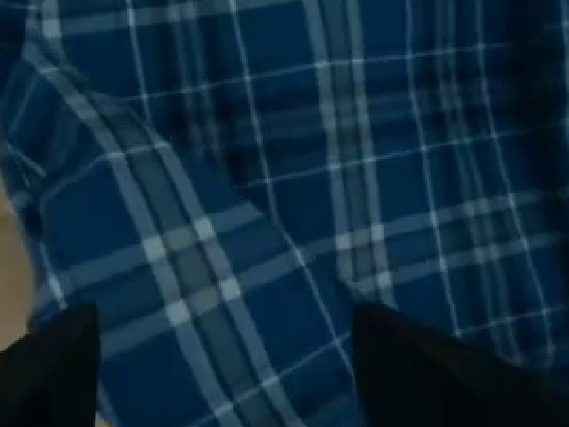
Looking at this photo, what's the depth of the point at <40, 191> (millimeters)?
152
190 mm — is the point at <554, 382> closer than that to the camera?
no
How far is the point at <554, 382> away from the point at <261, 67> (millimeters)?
164
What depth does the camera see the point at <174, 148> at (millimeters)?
158
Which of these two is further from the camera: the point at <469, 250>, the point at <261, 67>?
point at <469, 250>
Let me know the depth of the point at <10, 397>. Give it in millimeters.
65
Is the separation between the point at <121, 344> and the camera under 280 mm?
yes
